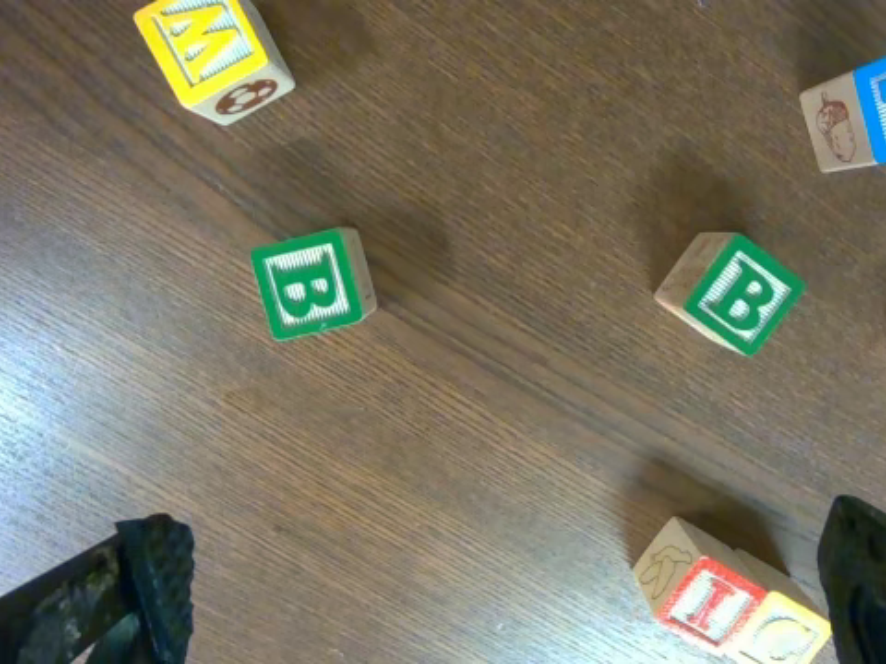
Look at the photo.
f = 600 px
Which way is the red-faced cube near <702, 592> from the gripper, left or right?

right

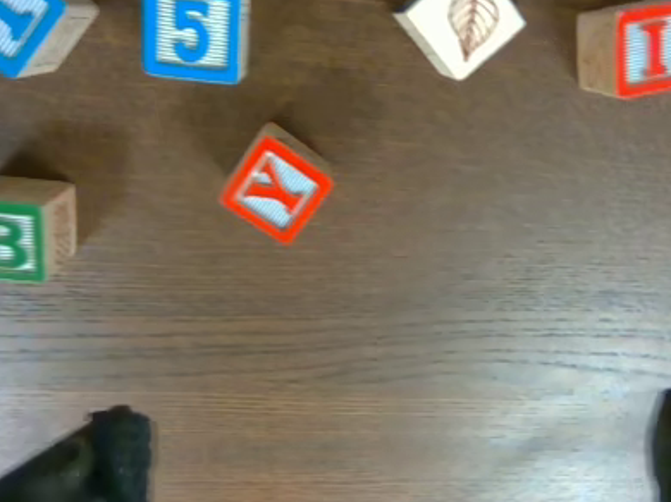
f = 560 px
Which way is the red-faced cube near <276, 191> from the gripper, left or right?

left

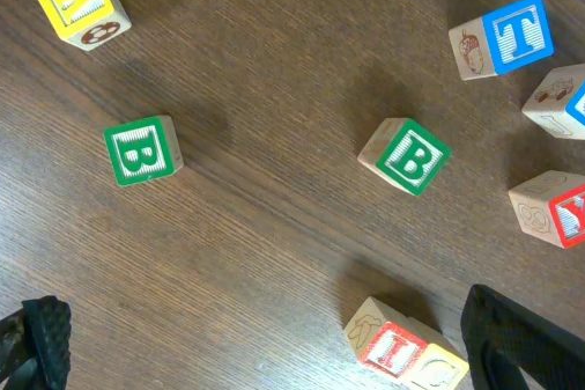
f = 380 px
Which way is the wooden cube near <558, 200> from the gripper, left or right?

right

